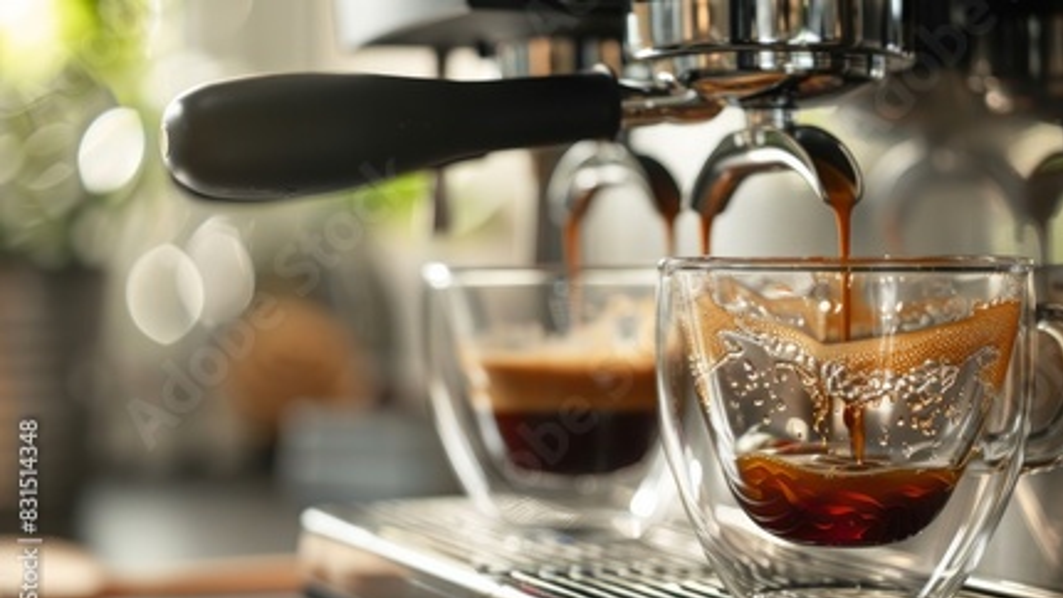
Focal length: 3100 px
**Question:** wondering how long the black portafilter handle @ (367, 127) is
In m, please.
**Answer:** 0.107 meters

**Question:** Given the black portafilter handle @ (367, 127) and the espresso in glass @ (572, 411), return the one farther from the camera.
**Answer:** the espresso in glass

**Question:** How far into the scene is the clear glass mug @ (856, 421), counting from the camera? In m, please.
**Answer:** 0.706 meters

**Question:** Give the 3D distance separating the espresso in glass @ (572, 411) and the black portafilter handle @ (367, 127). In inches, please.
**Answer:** 8.5 inches

